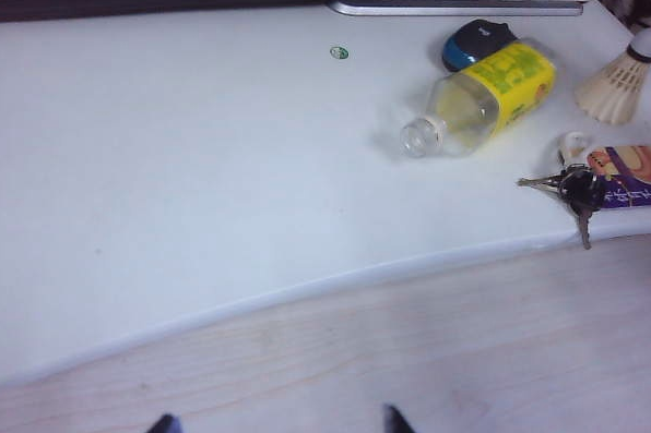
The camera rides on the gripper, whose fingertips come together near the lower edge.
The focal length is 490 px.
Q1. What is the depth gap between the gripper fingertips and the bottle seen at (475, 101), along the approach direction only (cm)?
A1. To be level with the bottle seen at (475, 101), the gripper must still advance 32.9 cm.

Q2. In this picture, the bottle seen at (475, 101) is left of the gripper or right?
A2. The bottle seen at (475, 101) lies to the gripper's right.

